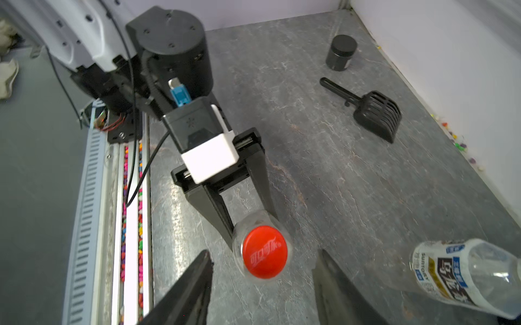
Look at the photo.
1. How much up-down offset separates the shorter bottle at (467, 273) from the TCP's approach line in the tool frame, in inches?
down: 3.5
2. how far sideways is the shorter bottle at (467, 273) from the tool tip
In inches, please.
right: 7.9
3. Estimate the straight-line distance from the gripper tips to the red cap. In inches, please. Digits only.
1.0
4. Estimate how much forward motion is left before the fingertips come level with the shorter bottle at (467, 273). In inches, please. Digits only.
2.1
